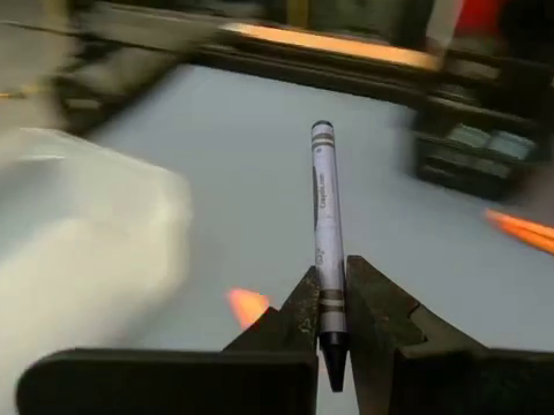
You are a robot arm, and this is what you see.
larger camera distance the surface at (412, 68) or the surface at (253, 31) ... The surface at (253, 31).
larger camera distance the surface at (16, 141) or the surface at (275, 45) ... The surface at (275, 45).
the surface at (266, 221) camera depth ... 27.1cm.
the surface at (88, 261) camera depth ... 24.3cm.
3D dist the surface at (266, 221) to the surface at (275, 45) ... 31.5cm.
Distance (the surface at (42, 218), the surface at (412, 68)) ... 40.8cm.
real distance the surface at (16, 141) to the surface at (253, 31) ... 40.7cm.
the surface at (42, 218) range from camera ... 26.1cm.
